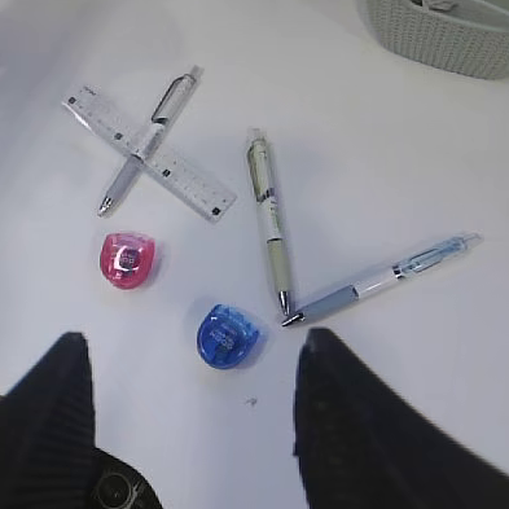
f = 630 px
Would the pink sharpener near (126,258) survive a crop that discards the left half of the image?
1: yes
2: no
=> 2
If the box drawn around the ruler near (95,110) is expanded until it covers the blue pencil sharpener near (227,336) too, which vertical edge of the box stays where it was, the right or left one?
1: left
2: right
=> 1
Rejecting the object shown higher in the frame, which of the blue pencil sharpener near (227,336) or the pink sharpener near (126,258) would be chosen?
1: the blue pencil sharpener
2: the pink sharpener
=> 1
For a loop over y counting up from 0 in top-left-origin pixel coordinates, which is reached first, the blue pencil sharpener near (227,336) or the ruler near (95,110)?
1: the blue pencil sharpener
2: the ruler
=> 2
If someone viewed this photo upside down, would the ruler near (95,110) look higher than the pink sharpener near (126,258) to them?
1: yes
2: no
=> 2
